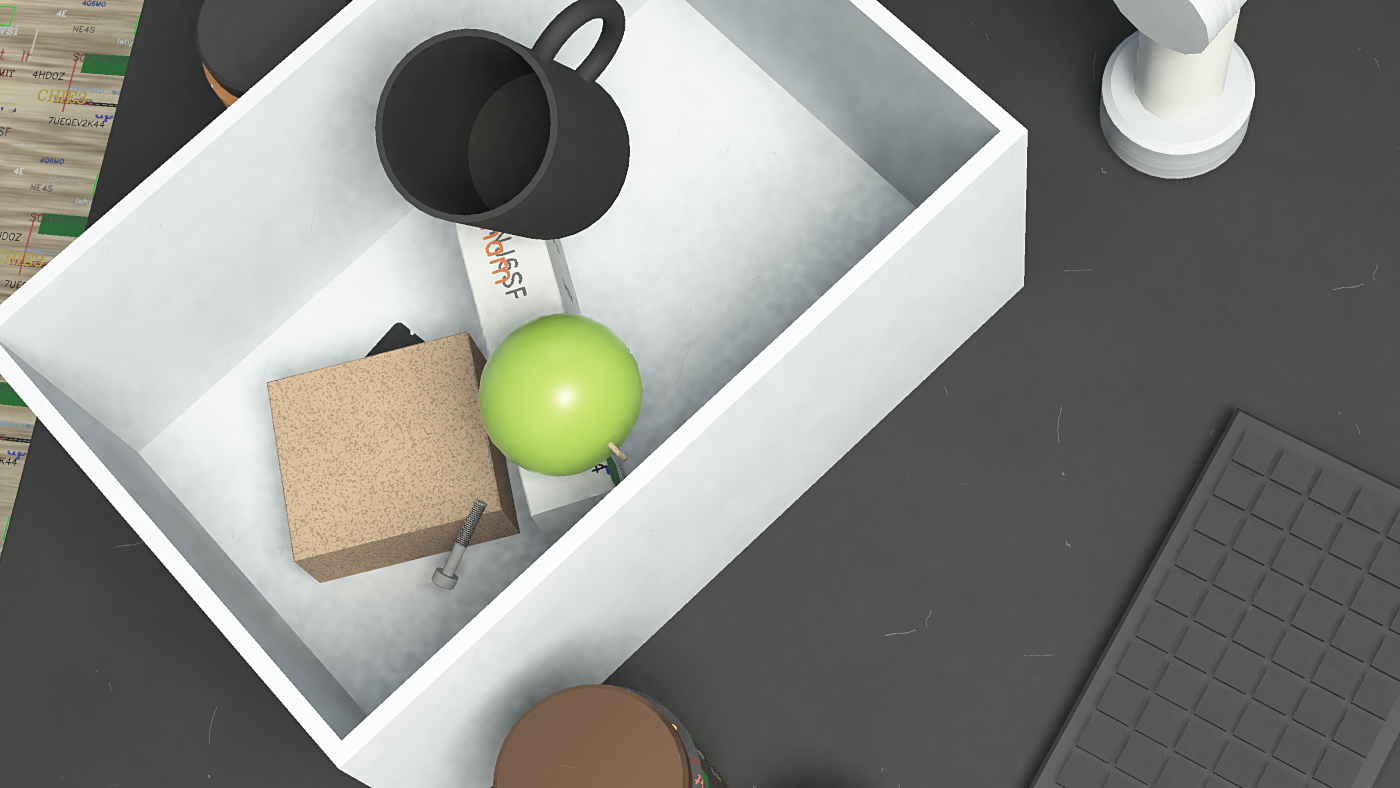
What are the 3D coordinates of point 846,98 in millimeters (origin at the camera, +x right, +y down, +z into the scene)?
(70, -141, 1018)

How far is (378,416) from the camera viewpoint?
3.321 ft

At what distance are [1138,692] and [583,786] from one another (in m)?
0.267

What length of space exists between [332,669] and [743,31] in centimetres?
37.5

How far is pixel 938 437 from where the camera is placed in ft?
3.347

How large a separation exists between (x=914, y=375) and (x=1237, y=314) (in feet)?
0.520

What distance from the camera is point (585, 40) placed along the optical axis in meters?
1.100

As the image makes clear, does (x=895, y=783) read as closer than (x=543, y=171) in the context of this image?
No

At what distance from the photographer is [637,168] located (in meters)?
1.086

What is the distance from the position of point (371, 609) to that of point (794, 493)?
21.2 cm

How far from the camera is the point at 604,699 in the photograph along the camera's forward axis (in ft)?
2.790

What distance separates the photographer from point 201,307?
1018 millimetres

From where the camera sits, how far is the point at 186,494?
1060 mm

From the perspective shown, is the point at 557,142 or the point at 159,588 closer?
the point at 557,142

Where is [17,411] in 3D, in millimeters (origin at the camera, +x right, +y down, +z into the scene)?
(-597, 15, 1861)

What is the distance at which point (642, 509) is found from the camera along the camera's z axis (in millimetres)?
871

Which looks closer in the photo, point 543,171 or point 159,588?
point 543,171
